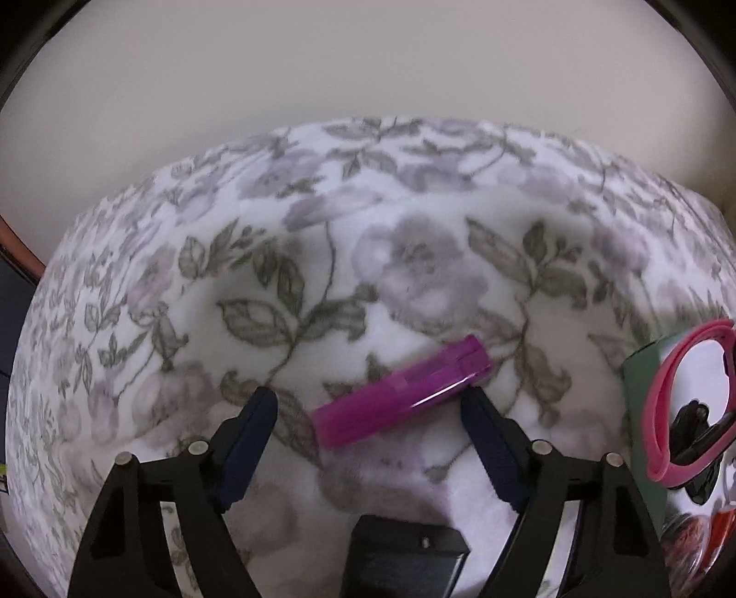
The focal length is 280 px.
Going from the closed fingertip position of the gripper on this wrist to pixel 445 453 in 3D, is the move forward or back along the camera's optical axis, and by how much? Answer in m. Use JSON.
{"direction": "back", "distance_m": 0.023}

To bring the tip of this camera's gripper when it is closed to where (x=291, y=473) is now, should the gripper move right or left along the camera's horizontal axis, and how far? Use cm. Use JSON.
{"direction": "left", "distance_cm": 3.4}

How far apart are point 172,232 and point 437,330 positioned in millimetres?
234

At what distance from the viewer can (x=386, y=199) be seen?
17.4 cm

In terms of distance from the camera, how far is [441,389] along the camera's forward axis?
108mm

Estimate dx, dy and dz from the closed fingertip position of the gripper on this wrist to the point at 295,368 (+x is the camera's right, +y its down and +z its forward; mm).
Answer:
(-35, -9, 3)

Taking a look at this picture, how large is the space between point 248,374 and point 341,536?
0.092 metres

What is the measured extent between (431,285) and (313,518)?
0.418 feet

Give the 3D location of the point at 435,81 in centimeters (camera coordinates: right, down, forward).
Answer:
(6.6, -22.8, 19.8)

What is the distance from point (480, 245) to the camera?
149 mm

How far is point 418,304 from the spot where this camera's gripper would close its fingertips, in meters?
0.049

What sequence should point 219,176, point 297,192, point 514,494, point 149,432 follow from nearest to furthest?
point 514,494, point 149,432, point 297,192, point 219,176

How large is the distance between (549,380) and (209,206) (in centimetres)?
27.5

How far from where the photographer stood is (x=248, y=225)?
0.185 meters

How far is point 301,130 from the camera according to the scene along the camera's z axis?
239 millimetres

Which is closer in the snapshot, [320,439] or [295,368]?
[320,439]

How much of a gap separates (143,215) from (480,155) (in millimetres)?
349

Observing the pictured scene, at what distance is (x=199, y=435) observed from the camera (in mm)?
123

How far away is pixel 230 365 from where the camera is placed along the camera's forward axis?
13.9 cm

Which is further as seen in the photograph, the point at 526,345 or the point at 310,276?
the point at 310,276

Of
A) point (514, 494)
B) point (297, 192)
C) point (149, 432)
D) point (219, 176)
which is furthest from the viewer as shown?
point (219, 176)

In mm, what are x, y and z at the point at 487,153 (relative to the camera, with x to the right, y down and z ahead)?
(98, -132, 188)

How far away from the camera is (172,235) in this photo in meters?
0.199

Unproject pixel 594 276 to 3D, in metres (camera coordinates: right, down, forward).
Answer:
(0.140, -0.025, 0.131)

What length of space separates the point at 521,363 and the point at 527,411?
23 mm

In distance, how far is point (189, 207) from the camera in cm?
21.3

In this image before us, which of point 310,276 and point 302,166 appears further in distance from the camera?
point 302,166
